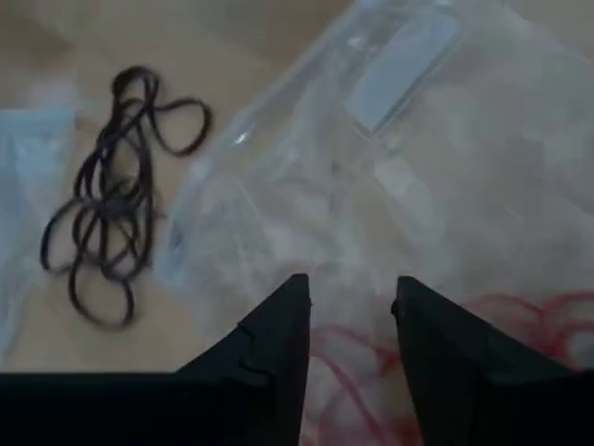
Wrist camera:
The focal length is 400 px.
| the surface at 110,185 camera depth | 22.2 cm. |
| depth to the surface at 147,161 | 21.3 cm. |
| the surface at 73,328 distance from lens | 20.8 cm. |
| depth to the surface at 457,317 | 7.6 cm. |
| d(the surface at 244,243, the surface at 73,328) | 11.0 cm. |
| the surface at 457,317 ↔ the surface at 479,190 distance | 6.8 cm. |
| depth of the surface at 244,243 | 17.0 cm. |
| distance between the surface at 390,185 and the surface at 147,161 | 13.2 cm. |
